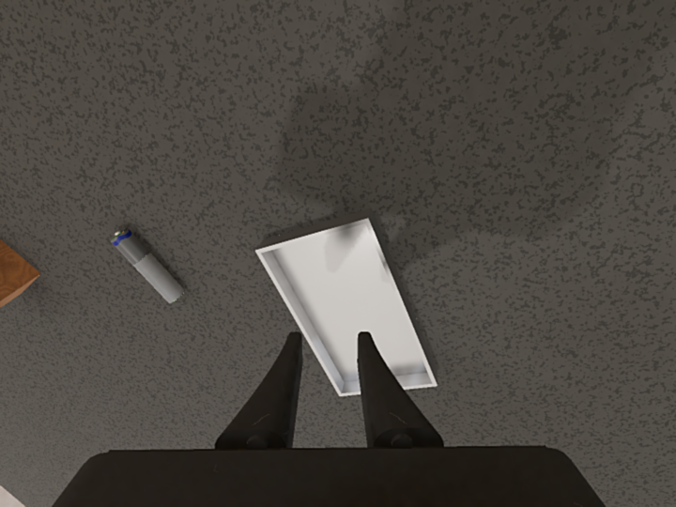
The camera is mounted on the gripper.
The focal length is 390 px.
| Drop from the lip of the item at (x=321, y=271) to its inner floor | 0.8cm |
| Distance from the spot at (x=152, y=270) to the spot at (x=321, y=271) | 9.0cm |
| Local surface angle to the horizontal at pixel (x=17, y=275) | 90 degrees |
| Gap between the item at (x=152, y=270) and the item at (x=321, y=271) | 5.9cm |
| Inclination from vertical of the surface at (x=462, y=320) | 90 degrees |
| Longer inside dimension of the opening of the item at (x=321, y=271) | 9.7cm |
